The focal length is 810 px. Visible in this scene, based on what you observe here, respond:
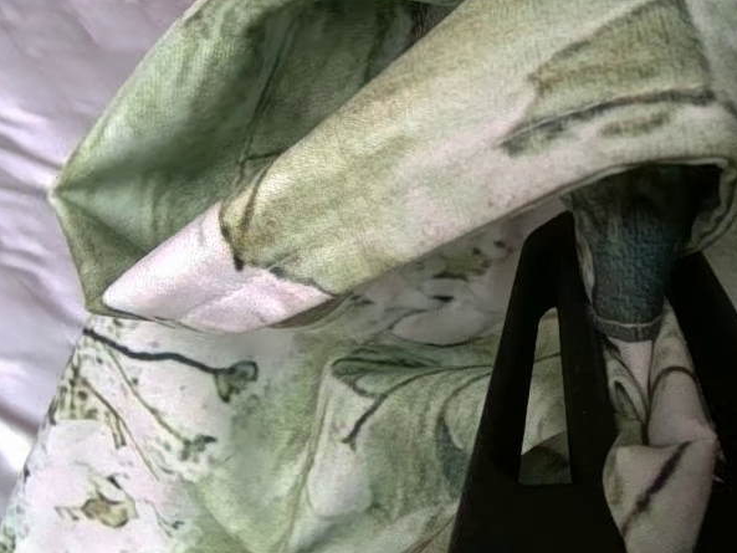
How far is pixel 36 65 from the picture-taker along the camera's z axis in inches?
26.26

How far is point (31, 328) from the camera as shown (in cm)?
50.1

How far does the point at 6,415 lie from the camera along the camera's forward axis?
1.510 ft

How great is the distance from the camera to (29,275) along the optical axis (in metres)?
0.53

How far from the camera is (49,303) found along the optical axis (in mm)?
515

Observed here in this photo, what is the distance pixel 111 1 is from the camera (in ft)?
2.53
